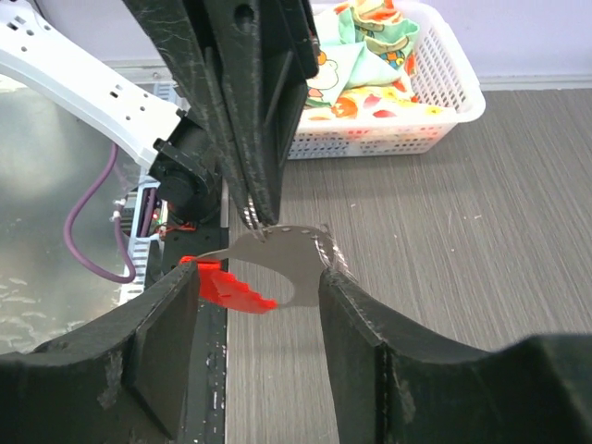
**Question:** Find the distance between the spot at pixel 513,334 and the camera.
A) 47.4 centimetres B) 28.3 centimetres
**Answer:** A

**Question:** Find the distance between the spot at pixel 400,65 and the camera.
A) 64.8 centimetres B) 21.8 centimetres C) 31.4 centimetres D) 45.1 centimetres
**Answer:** A

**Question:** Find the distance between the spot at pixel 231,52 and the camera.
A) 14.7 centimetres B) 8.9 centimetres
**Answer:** A

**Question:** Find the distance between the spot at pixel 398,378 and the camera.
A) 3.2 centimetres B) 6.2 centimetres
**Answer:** B

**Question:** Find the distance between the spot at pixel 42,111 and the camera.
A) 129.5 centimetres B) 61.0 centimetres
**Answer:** B

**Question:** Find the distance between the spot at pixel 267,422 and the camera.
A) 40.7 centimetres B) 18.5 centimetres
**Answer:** A

